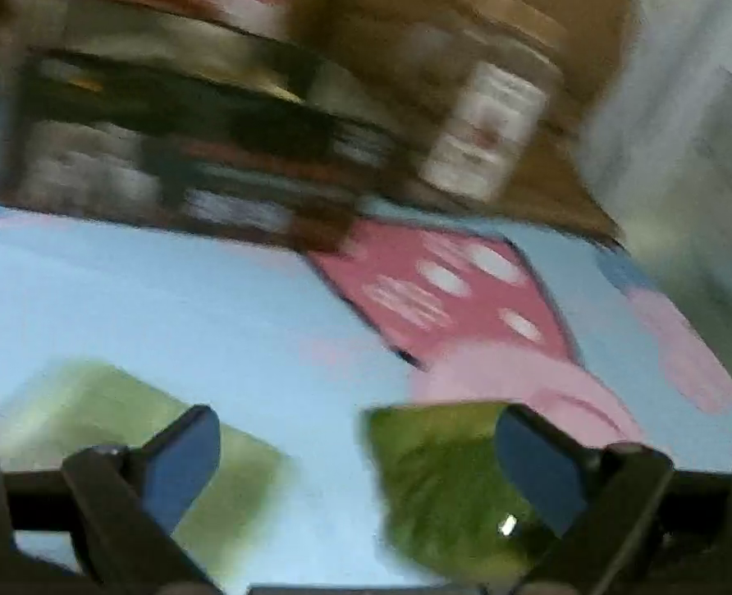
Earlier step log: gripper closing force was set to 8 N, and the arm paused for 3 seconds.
Q1. i need the depth for the point at (644, 72)
I need it in inches.
A1. 25.7 in.

Q2. Could you figure out which of the point at (37, 221) and the paler green packet @ (122, 416) is farther away?
A2. The point at (37, 221).

Q3. Could you check if the point at (390, 565) is closer to the camera than 6 in?
A3. Nope.

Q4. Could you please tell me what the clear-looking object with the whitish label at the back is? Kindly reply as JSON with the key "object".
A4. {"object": "jar or bottle"}

Q5. camera to the point at (180, 240) distance pls
I need it in inches.
A5. 11.8 in.

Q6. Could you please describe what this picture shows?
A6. A blurry view past two gripper fingers shows two green, roughly square items on a light blue patterned surface, with a dark box-like object and a labelled jar or bottle further back.

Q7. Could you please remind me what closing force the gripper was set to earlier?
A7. 8 N

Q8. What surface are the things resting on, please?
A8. A light blue surface with pink cartoon-like patterns

